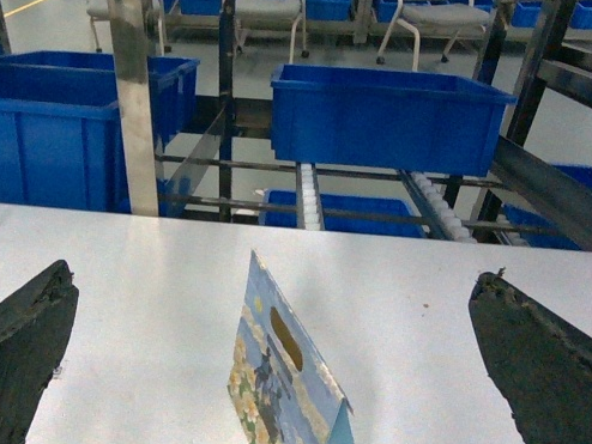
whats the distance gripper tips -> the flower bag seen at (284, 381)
24.3 cm
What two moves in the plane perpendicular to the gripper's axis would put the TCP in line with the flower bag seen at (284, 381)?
right 2.4 cm and down 20.7 cm
